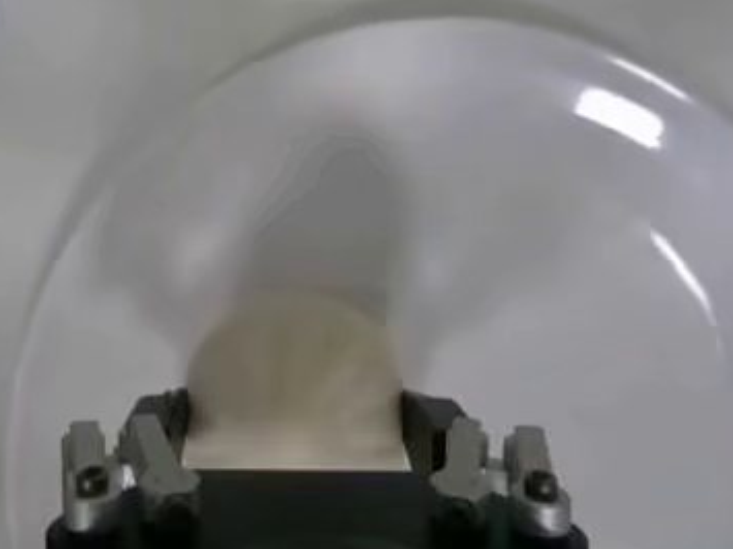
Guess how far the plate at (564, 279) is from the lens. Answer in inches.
about 10.9 in
